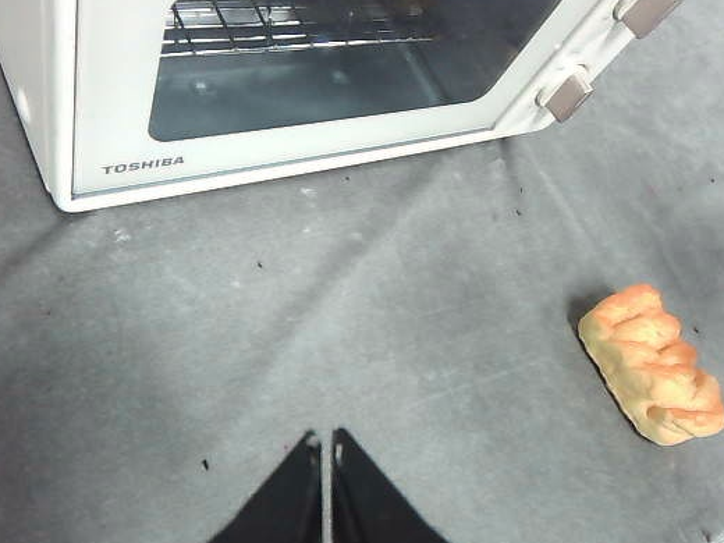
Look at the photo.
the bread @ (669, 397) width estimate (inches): 2.2
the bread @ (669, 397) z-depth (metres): 0.391
